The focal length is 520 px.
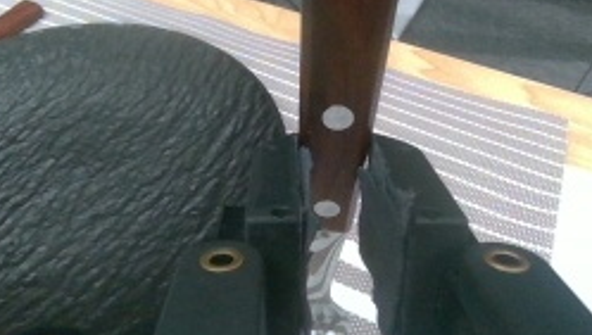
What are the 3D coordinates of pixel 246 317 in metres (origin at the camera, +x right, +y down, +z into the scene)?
(-0.006, 0.017, 0.060)

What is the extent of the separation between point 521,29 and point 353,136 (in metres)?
1.595

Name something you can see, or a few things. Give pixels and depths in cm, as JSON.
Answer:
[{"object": "wooden-handled metal fork", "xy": [348, 72], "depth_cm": 8.2}]

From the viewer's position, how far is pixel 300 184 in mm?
84

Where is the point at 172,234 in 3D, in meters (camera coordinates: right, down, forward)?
(-0.055, 0.029, 0.229)

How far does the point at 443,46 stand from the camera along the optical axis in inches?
56.18

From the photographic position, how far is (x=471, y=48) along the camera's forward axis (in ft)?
4.686

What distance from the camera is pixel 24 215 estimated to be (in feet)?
0.769

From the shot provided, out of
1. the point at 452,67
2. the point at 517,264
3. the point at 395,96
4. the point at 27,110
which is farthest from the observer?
the point at 452,67

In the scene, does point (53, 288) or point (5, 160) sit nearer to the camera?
point (53, 288)

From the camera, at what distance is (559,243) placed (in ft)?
0.829

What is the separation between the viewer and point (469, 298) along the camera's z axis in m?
0.069

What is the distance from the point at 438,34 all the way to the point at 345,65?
148.3 centimetres

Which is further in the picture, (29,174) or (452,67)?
(452,67)

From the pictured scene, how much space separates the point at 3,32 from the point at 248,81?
173 millimetres

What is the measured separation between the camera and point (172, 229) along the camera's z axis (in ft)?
0.759

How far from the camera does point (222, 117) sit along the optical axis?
27.2 cm

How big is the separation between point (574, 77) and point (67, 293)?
1.455 m
